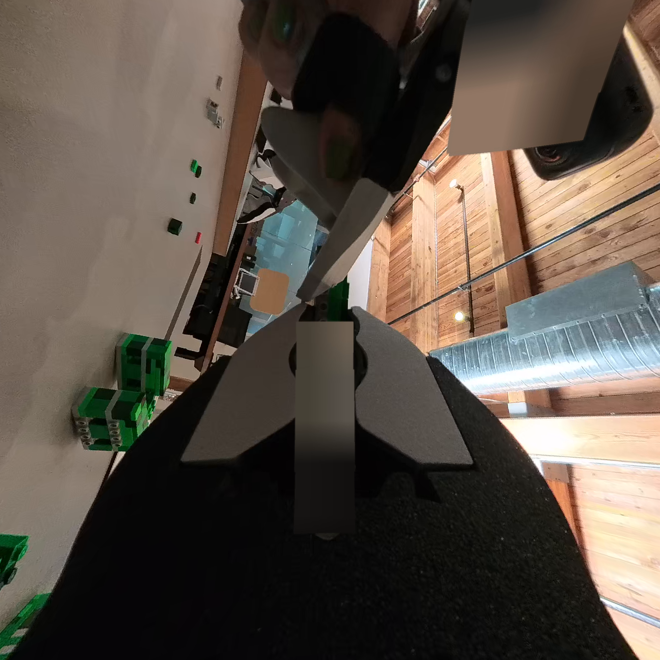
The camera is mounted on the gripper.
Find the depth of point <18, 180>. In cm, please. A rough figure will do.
8 centimetres from the camera.
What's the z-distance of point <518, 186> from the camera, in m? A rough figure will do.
Looks like 3.27 metres.
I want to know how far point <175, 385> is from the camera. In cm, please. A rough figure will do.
Roughly 222 centimetres.
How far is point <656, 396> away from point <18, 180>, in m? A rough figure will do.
Just about 2.86 metres.
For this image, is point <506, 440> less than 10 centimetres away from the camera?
Yes
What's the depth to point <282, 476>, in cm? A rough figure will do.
7 centimetres from the camera.
